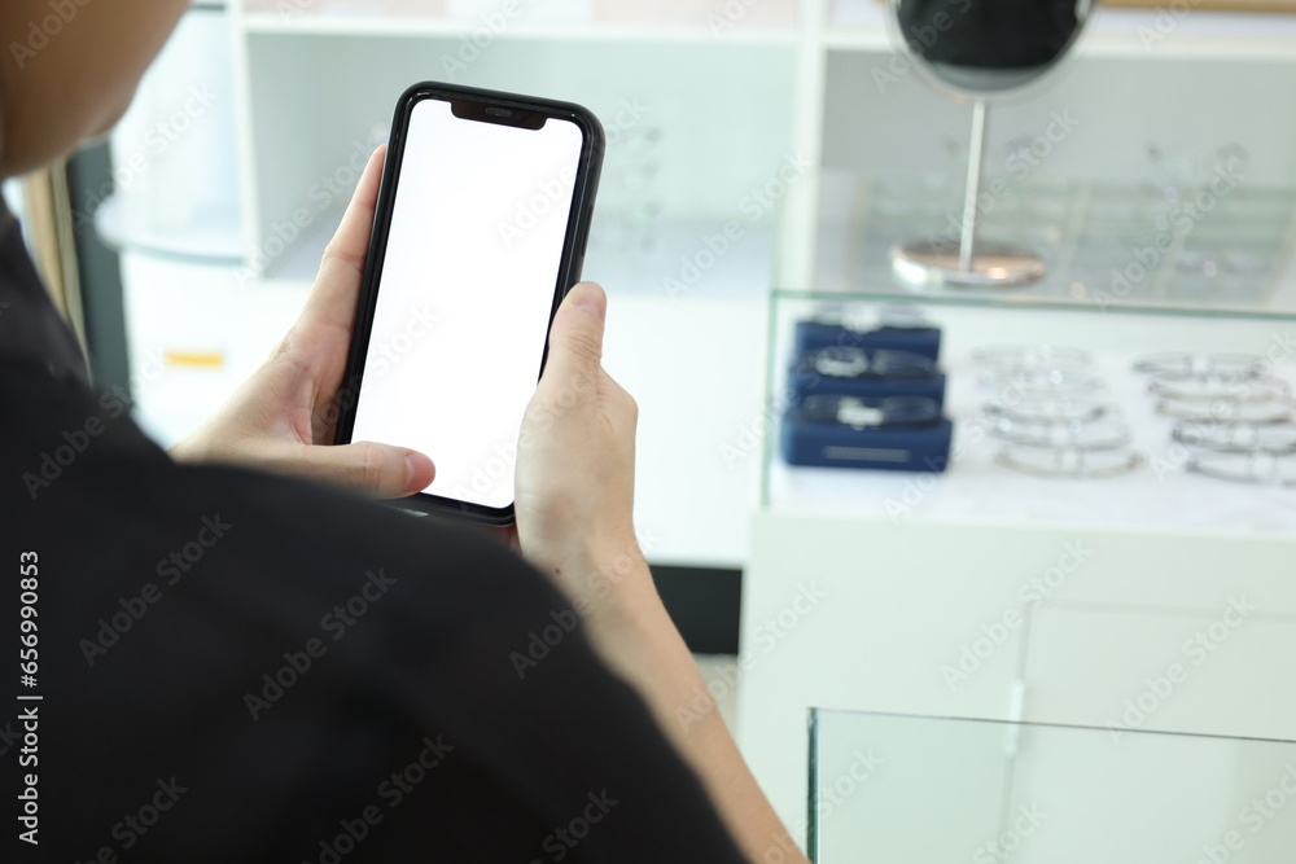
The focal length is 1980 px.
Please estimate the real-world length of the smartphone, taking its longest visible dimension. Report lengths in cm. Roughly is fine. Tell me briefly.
At its longest, the smartphone measures roughly 15 cm.
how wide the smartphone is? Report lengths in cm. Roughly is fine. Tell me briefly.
The width of the smartphone is 7 cm.
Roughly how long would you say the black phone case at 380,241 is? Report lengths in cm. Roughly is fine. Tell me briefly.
Measured along its longest side, the black phone case at 380,241 is about 15 cm.
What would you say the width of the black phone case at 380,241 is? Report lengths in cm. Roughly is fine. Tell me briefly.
In reality, the black phone case at 380,241 is 7 cm wide.
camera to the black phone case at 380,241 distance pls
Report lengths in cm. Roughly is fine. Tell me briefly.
The black phone case at 380,241 lies at roughly 70 cm from the camera.
